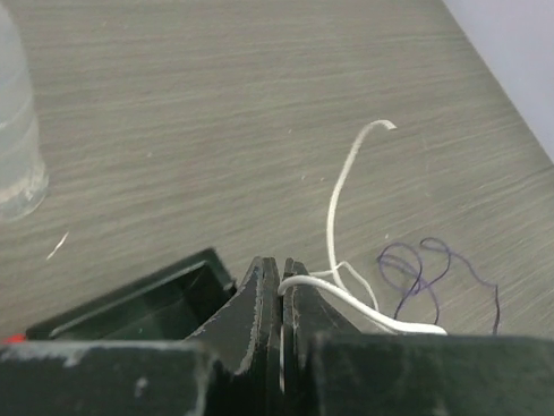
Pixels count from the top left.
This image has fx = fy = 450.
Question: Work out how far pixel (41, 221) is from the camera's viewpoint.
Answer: 342 mm

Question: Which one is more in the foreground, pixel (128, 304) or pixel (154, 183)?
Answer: pixel (128, 304)

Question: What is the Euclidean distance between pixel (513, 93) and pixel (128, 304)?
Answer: 713 mm

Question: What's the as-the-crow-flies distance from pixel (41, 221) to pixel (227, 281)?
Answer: 160 mm

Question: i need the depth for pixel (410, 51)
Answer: 645 mm

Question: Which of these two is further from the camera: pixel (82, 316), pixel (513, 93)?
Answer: pixel (513, 93)

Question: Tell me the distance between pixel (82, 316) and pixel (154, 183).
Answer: 166 mm

